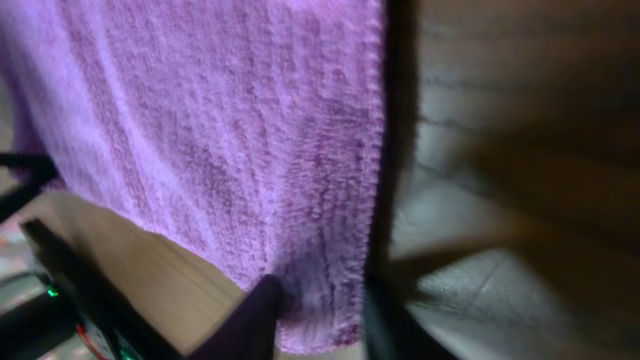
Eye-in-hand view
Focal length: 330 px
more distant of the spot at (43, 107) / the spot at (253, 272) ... The spot at (43, 107)
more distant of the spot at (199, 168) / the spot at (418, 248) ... The spot at (199, 168)
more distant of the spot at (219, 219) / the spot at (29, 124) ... The spot at (29, 124)
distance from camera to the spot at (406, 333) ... 60mm
